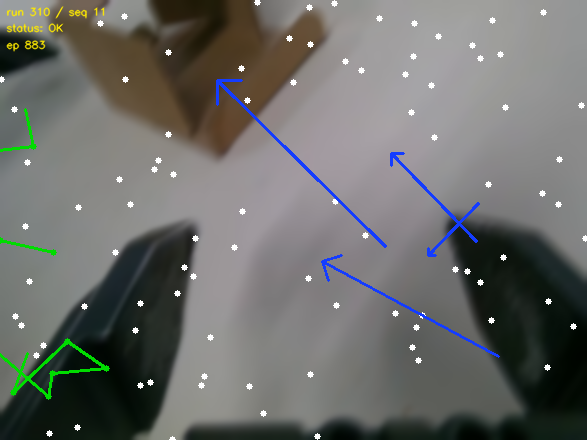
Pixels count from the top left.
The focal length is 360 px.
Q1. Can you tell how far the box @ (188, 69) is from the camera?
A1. around 23.3 cm

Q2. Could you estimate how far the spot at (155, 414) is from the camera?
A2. around 6.9 cm

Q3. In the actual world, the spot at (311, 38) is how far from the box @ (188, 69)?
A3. around 8.5 cm

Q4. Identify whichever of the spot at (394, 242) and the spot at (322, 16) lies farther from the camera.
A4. the spot at (322, 16)

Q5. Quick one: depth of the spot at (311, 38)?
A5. around 20.0 cm

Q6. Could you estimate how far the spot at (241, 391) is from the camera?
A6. around 12.0 cm

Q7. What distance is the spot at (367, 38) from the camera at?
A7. around 19.8 cm

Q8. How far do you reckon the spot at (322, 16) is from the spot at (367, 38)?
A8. around 4.3 cm

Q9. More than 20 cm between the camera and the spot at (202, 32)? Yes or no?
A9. yes

